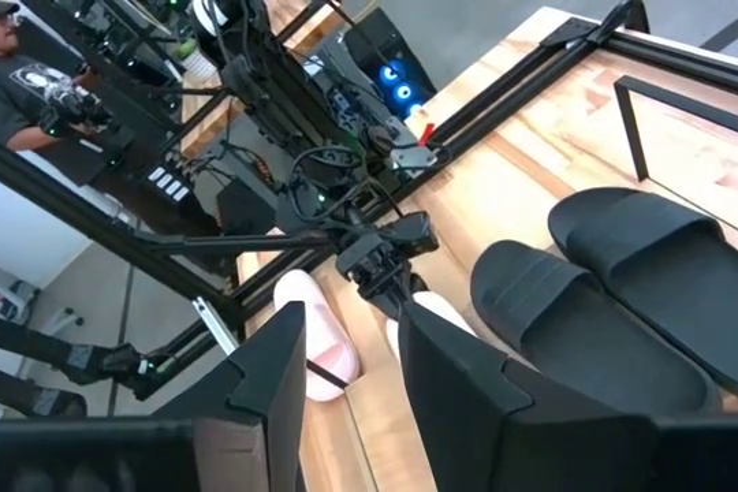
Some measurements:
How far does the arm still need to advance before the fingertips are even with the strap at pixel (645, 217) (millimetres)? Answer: 259 mm.
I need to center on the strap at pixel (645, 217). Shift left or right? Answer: Right.
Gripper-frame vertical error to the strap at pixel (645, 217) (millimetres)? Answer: Down by 56 mm.
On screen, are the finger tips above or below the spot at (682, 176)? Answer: Below.
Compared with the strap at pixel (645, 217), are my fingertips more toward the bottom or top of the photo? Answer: Bottom.
